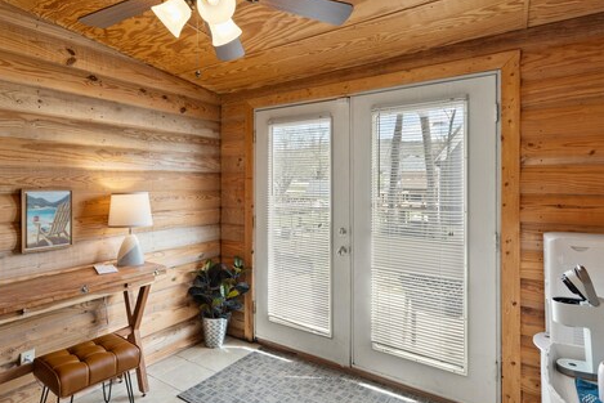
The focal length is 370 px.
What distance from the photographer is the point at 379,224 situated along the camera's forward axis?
9.33 feet

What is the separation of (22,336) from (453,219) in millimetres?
2923

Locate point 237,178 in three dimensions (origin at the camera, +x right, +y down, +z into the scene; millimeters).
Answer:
(-634, -220, 3627)

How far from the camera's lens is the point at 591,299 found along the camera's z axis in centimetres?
153

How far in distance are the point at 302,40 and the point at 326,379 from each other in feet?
8.19

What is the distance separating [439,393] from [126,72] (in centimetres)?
330

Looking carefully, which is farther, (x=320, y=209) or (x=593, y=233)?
(x=320, y=209)

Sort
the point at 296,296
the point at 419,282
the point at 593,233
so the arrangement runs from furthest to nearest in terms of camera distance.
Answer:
1. the point at 296,296
2. the point at 419,282
3. the point at 593,233

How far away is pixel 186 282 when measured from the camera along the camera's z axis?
3393mm

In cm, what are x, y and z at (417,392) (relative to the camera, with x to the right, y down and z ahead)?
(83, 138, 270)

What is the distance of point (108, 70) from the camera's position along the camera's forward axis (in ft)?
9.05

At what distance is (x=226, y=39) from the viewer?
60.8 inches

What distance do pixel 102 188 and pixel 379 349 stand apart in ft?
7.95

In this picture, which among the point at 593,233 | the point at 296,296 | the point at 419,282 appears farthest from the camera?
the point at 296,296

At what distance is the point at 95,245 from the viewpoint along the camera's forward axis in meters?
2.70

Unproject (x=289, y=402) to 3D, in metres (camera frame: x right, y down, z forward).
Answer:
(-0.09, 1.40, 2.55)

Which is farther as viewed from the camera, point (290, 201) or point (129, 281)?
point (290, 201)

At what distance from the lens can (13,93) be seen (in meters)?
2.25

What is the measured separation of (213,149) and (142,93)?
87 cm

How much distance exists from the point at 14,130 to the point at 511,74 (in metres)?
3.08

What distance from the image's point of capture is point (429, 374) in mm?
2648

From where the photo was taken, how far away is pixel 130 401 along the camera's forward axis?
2.25 m

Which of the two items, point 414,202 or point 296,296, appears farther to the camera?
point 296,296
